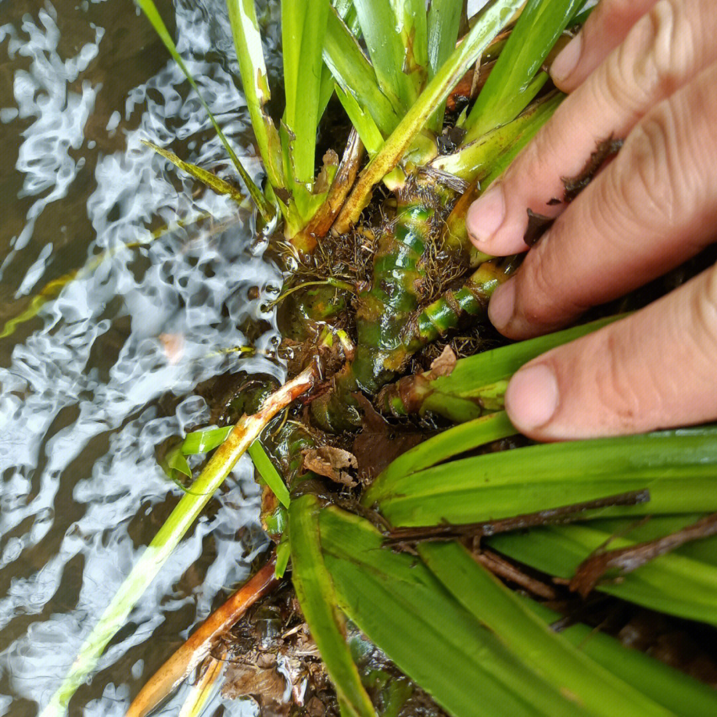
Order the brown dead leaf near column 379, row 441 and the long narrow leaf near column 440, row 451 by distance to the camera: which is closest? The closer one is the long narrow leaf.
Would you say the green leaf near column 507, row 360 is behind pixel column 658, row 481, depth-wise, from the camera's view? yes
From where the camera sits, does pixel column 469, row 532 lie nearer than pixel column 169, row 451? yes
How far does the camera sit from pixel column 264, row 222? Around 8.5 in.
how far away is the brown dead leaf near column 379, row 441 from the long narrow leaf near column 440, row 451 approx 1.2 in
Please determine how far apart pixel column 469, row 532 and the green leaf near column 507, row 360 are. Roughly 1.6 in in a straight line.
